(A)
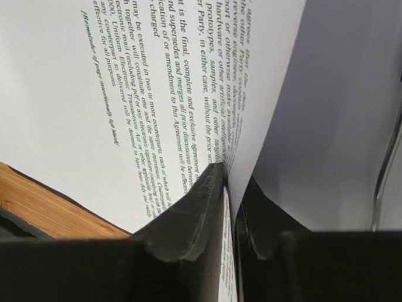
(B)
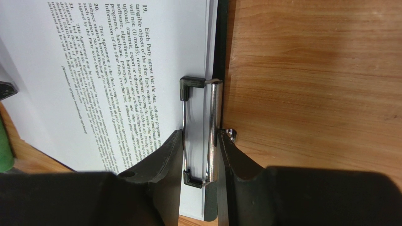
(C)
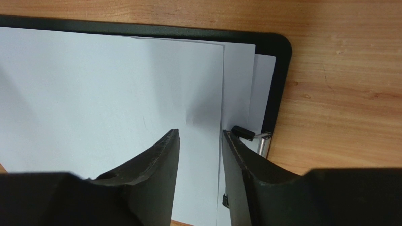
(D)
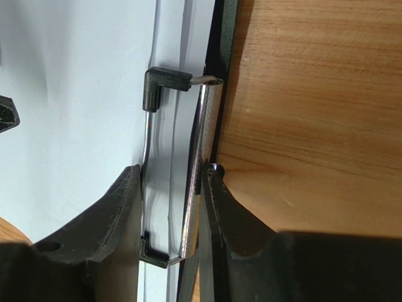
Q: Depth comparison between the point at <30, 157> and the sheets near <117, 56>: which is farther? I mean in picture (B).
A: The point at <30, 157>.
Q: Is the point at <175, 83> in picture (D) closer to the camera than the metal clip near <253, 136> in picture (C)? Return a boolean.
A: True
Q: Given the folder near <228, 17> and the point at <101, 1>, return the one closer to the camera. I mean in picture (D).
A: The folder near <228, 17>.
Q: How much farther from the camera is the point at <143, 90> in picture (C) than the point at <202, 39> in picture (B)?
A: 0.038 meters.
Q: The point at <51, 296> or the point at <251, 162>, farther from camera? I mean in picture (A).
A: The point at <251, 162>.
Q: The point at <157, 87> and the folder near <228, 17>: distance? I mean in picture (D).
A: 0.035 meters.
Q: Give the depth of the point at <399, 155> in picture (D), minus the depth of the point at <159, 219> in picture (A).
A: 0.027 meters.
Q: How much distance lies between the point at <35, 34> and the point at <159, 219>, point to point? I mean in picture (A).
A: 0.146 meters.
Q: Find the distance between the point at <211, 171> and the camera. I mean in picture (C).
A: 0.192 meters.
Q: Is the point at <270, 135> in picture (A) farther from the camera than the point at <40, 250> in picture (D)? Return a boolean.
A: True
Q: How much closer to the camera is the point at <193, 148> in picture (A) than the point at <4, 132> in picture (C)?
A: 0.088 meters.
